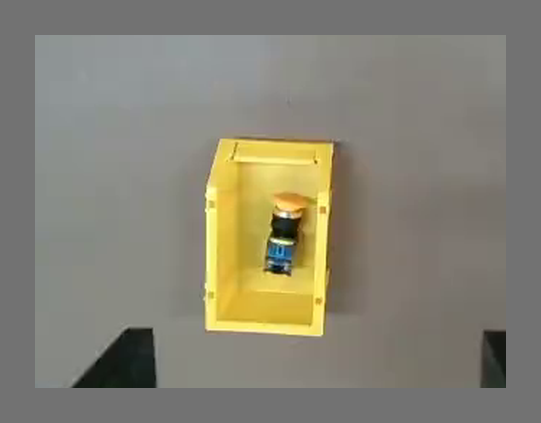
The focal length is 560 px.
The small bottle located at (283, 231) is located 41.1 cm from the end effector's fingertips.
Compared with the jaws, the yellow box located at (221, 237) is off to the left.
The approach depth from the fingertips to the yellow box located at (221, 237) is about 38.1 cm.
